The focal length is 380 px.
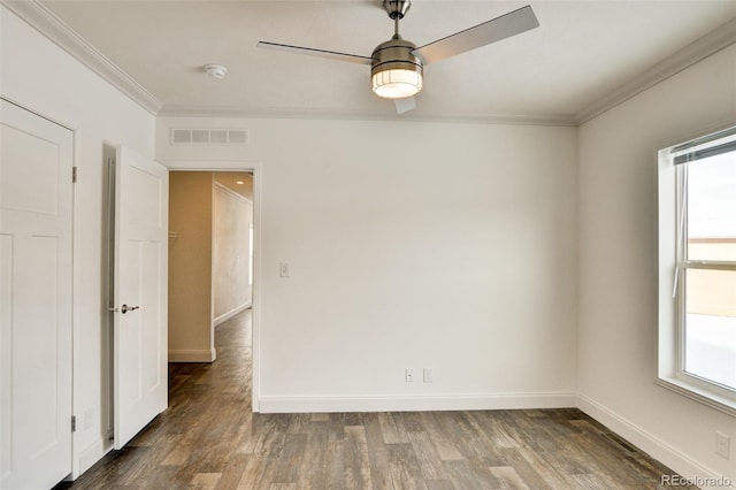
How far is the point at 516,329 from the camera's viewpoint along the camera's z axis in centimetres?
329

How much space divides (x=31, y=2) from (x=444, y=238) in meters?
2.91

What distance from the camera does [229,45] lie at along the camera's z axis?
2.20 metres

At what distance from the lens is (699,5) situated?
182 centimetres

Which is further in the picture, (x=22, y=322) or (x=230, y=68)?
(x=230, y=68)

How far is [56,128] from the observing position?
2.08m

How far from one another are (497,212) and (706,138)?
1443mm

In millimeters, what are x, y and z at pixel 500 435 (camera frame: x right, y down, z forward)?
(978, 1401, 2789)

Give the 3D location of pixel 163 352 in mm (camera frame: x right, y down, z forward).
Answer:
(-1680, 885, 3117)

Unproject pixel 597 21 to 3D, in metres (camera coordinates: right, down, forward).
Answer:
(1.18, -1.15, 1.95)

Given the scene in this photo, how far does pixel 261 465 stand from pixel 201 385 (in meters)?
1.69

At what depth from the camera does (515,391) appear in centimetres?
328

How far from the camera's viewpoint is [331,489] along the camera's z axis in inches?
84.4

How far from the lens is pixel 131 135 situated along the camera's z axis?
2811mm

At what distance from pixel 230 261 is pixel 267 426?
4.91 metres

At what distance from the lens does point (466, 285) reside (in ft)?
10.8

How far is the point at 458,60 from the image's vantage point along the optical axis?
238cm

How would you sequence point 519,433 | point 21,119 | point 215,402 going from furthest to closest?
1. point 215,402
2. point 519,433
3. point 21,119

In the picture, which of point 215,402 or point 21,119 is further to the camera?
point 215,402

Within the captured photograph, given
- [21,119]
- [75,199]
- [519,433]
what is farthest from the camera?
[519,433]

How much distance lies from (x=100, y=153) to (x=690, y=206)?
3.75 m

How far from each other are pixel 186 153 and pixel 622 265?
11.6 feet
